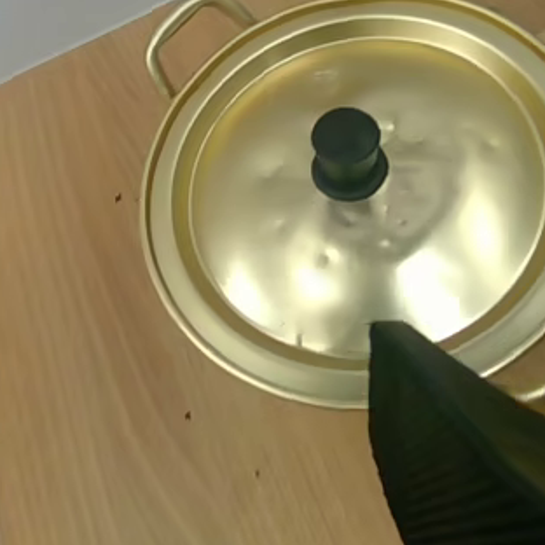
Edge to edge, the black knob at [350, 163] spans 2.3 cm.
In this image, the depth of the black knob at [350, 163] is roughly 22.6 cm.
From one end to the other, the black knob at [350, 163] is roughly 3.3 cm.
